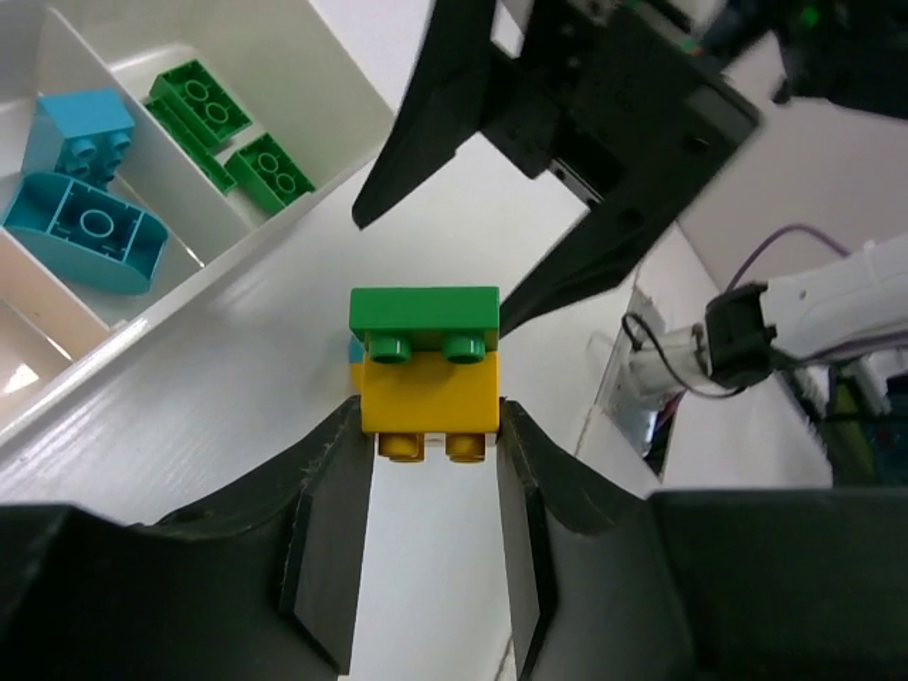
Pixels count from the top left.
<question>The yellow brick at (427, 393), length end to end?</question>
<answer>Best guess, 3.1cm.</answer>
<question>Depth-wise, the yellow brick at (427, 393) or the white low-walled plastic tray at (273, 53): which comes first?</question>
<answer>The yellow brick, it seems.</answer>
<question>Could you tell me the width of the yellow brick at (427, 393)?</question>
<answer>The yellow brick at (427, 393): about 1.8cm.</answer>
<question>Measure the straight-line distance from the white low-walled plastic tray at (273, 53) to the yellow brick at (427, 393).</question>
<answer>Around 30.8cm.</answer>
